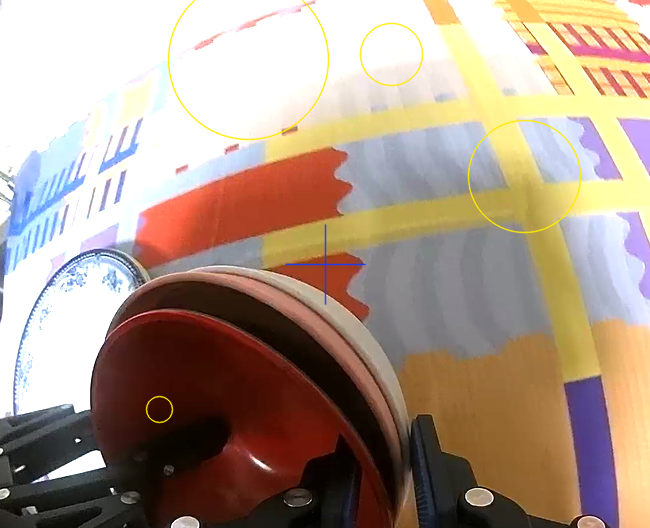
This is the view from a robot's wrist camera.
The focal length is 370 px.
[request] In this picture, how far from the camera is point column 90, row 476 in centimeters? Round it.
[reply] approx. 10 cm
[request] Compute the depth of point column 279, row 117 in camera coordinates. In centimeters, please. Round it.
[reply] approx. 29 cm
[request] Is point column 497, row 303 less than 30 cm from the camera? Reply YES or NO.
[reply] YES
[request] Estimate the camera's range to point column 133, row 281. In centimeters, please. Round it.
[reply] approx. 23 cm
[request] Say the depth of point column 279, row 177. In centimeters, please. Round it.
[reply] approx. 26 cm
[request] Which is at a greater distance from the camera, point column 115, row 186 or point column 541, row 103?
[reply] point column 115, row 186
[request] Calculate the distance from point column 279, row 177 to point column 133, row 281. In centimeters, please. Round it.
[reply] approx. 12 cm
